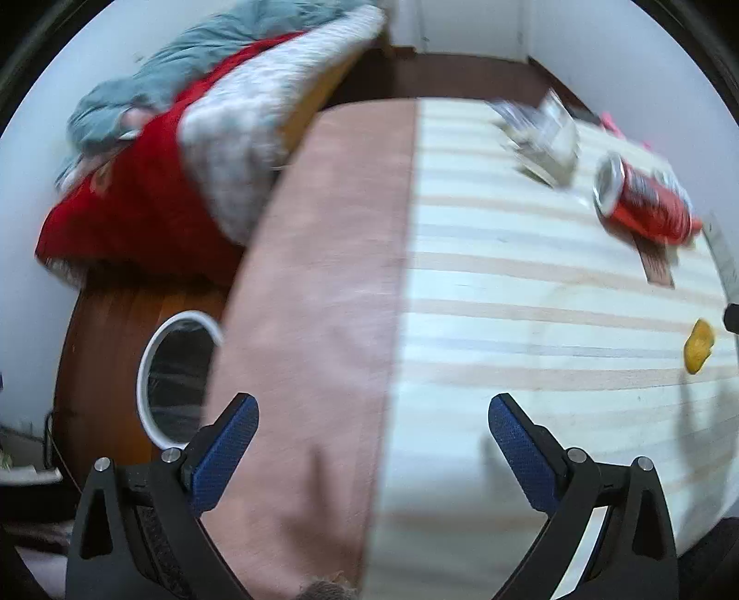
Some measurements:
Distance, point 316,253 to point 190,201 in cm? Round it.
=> Approx. 47 centimetres
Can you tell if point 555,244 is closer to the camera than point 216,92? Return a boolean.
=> True
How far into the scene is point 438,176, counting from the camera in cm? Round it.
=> Approx. 23 centimetres
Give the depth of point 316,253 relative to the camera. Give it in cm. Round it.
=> Approx. 21 centimetres
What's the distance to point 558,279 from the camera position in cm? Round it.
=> Approx. 17 centimetres
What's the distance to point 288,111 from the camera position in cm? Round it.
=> Approx. 38 centimetres
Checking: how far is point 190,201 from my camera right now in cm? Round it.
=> Approx. 48 centimetres
